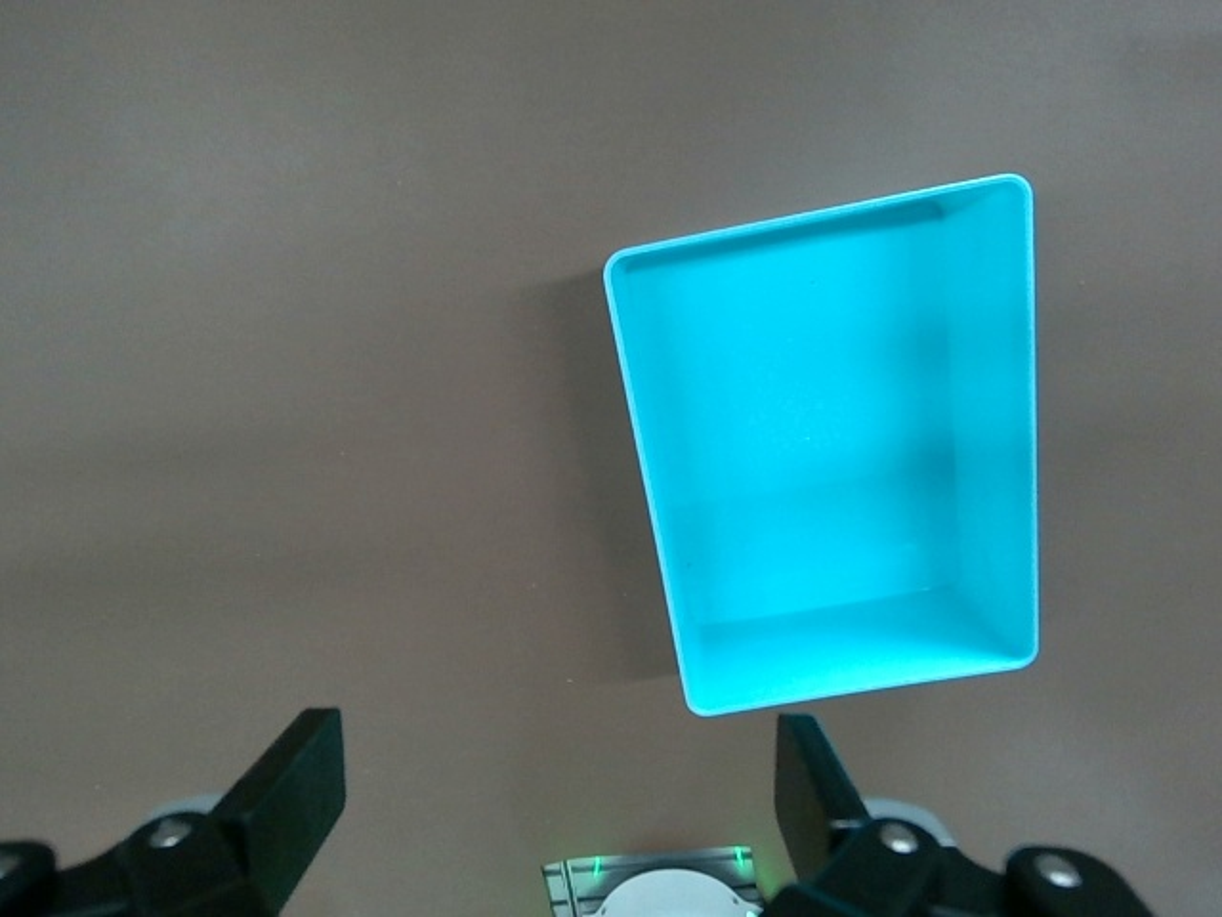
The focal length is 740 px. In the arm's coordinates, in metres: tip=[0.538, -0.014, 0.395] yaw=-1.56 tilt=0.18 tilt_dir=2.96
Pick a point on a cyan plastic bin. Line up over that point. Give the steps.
Cyan plastic bin: at (829, 363)
Where the gripper would land: (613, 384)
Offset right in the image ~ 0.157 m
Offset up in the image ~ 0.013 m
Image right, in the arm's axes = (cos(yaw), sin(yaw)) = (cos(-1.56), sin(-1.56)) = (0.011, -1.000)
Image up, in the arm's axes = (-sin(yaw), cos(yaw)) = (1.000, 0.011)
Move = offset right * image right + offset up * image up = 0.157 * (0.011, -1.000) + 0.013 * (1.000, 0.011) = (0.015, -0.157) m
Goal = tip + move = (0.538, -0.014) + (0.015, -0.157) = (0.553, -0.171) m
Distance to move = sqrt(0.015**2 + (-0.157)**2) = 0.158 m
Lined up already (within 0.02 m)? 0.158 >= 0.02, so no
